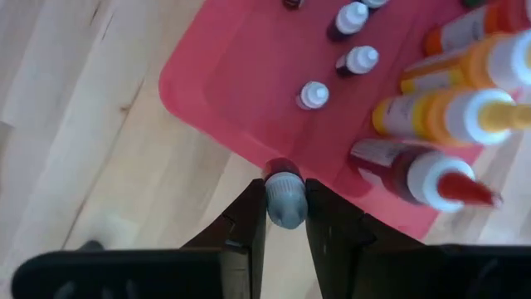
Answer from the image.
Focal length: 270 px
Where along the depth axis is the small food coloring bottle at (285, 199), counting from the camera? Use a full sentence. The distance between the lens and the small food coloring bottle at (285, 199) is 9.4 cm.
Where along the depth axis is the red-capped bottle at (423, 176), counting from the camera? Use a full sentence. The distance between the lens and the red-capped bottle at (423, 176) is 13.5 cm.
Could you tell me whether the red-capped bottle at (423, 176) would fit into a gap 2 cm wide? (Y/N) N
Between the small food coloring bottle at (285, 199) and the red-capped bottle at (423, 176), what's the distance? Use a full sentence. A straight line from the small food coloring bottle at (285, 199) to the red-capped bottle at (423, 176) would be 8.4 cm long.
